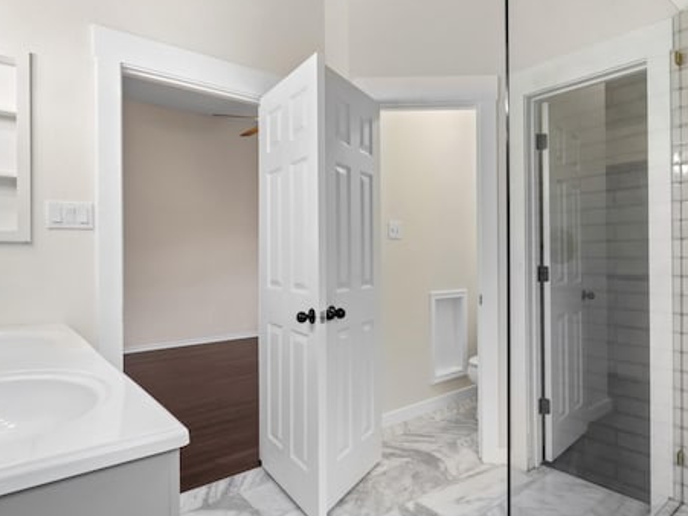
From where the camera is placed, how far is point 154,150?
481 cm

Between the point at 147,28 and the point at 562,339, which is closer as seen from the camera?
the point at 562,339

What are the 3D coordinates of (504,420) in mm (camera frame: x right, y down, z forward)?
(837, 845, 2258)

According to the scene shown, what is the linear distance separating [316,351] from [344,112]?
3.46 ft

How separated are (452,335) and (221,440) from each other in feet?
5.32

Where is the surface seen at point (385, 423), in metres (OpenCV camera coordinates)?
(0.26, 1.02, 2.76)

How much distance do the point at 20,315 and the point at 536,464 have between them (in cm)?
188

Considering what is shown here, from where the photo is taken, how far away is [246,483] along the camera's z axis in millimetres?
2175

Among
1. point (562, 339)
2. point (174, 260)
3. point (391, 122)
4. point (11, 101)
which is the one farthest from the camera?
point (174, 260)

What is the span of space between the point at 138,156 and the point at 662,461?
482 cm

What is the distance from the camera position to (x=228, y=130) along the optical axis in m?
5.25

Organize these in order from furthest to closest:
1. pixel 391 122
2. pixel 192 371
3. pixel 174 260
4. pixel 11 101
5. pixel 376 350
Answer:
pixel 174 260
pixel 192 371
pixel 391 122
pixel 376 350
pixel 11 101

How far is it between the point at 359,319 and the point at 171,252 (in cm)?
341

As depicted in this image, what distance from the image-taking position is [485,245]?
228cm

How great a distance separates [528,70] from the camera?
128 cm

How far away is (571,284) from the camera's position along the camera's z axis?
4.79 feet

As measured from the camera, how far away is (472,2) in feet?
7.51

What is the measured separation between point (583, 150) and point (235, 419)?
2.53 metres

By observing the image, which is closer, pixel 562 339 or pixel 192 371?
pixel 562 339

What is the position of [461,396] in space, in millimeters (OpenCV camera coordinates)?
(848, 987, 3142)

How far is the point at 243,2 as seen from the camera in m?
2.39

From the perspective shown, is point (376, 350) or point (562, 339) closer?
point (562, 339)

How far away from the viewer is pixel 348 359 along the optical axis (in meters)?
2.05
